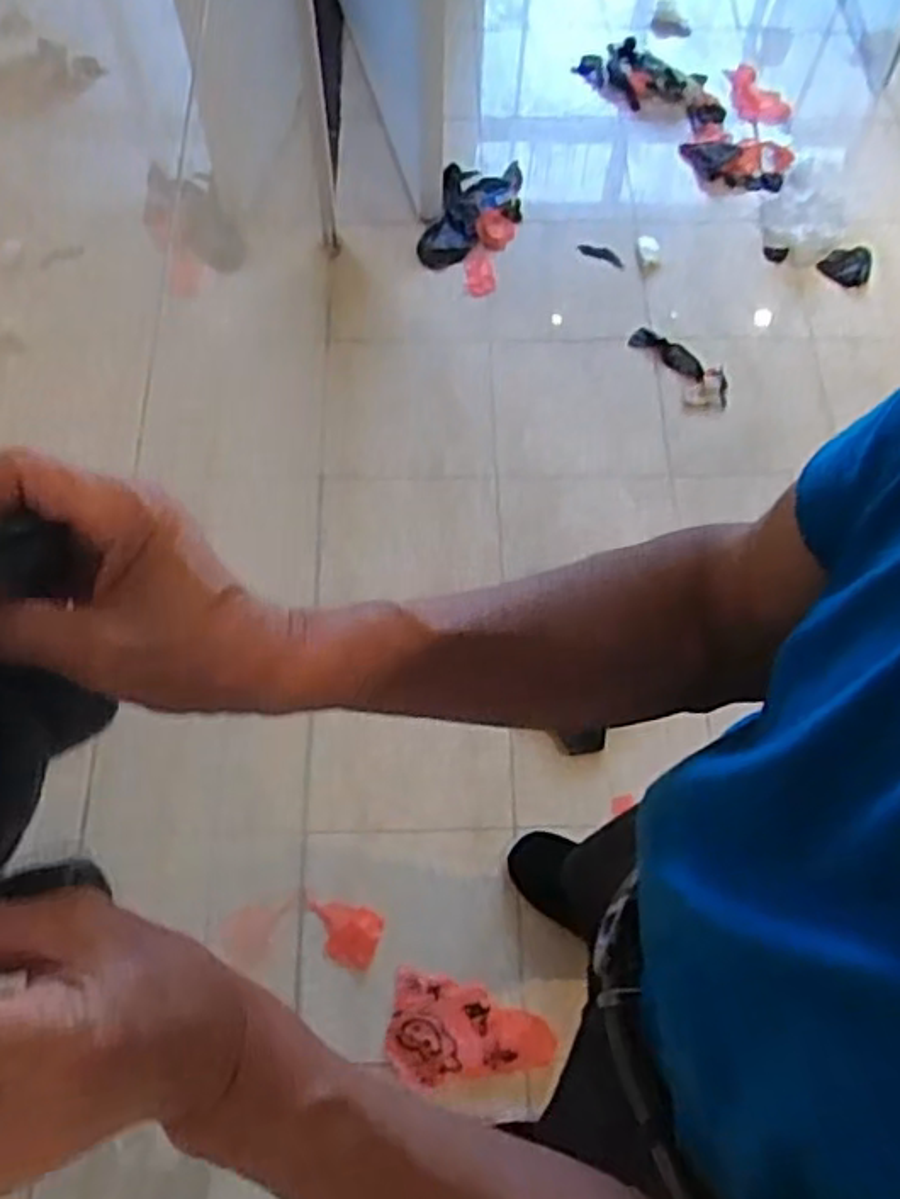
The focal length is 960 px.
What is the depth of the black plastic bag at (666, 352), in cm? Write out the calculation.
Opposite edges: (632, 333), (705, 374)
True span ≈ 14.0 cm
Apparent span = √((705 − 632)² + (374 − 333)²) = 84 px
Depth = focal length × true span ÷ apparent span = 960 × 14.0 ÷ 84 = 160.0 cm
